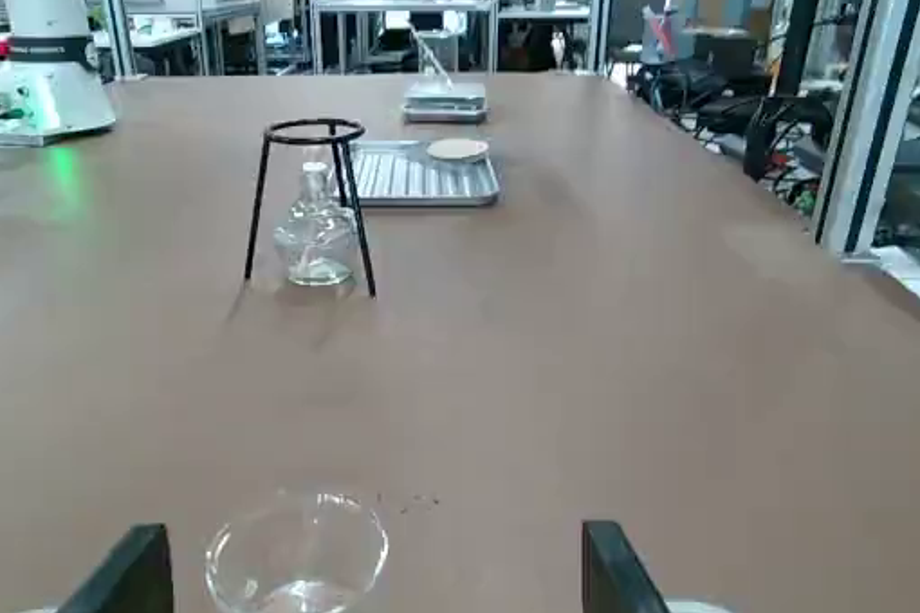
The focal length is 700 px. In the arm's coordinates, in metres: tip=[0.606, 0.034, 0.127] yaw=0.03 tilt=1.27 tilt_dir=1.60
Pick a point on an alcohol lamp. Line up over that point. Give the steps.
Alcohol lamp: at (320, 246)
Spot straight below the gripper: below the picture
Error right in the picture ≈ -0.073 m
Error up in the picture ≈ 0.410 m
Picture right, in the arm's axes = (cos(yaw), sin(yaw)) = (cos(0.03), sin(0.03)) = (1.000, 0.030)
Picture up, in the arm's axes = (-sin(yaw), cos(yaw)) = (-0.030, 1.000)
Move = error right · picture right + error up · picture up = -0.073 · (1.000, 0.030) + 0.410 · (-0.030, 1.000) = (-0.085, 0.408) m
New position = tip + move = (0.606, 0.034) + (-0.085, 0.408) = (0.521, 0.442) m
Length of the move = √((-0.085)² + 0.408²) = 0.417 m
Lined up to begin with (within 0.02 m)? 0.417 ≥ 0.02, so no
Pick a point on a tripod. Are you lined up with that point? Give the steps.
Tripod: at (359, 222)
Spot straight below the gripper: below the picture
Error right in the picture ≈ -0.040 m
Error up in the picture ≈ 0.406 m
Picture right, in the arm's axes = (cos(yaw), sin(yaw)) = (cos(0.03), sin(0.03)) = (1.000, 0.030)
Picture up, in the arm's axes = (-sin(yaw), cos(yaw)) = (-0.030, 1.000)
Move = error right · picture right + error up · picture up = -0.040 · (1.000, 0.030) + 0.406 · (-0.030, 1.000) = (-0.052, 0.405) m
New position = tip + move = (0.606, 0.034) + (-0.052, 0.405) = (0.554, 0.439) m
Length of the move = √((-0.052)² + 0.405²) = 0.408 m
Lined up (within 0.02 m)? 0.408 ≥ 0.02, so no
